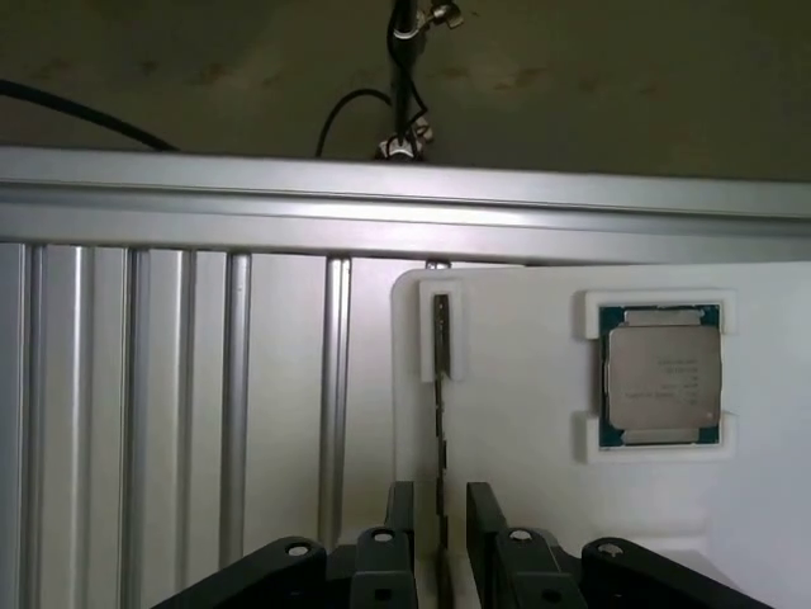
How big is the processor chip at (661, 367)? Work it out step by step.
True size ≈ 5.0 cm
Opposite edges: (661, 307), (661, 443)
Size in the image = 443 − 307 = 136 px
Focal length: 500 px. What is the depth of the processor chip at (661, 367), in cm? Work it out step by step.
Depth = focal length × true size ÷ size in the image = 500 × 5.0 ÷ 136 = 18.4 cm
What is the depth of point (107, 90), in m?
1.045
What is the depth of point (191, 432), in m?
0.199
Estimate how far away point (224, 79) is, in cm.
105.3
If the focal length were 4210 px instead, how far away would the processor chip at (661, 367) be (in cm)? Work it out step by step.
Depth = focal length × true size ÷ size in the image = 4210 × 5.0 ÷ 136 = 154.8 cm
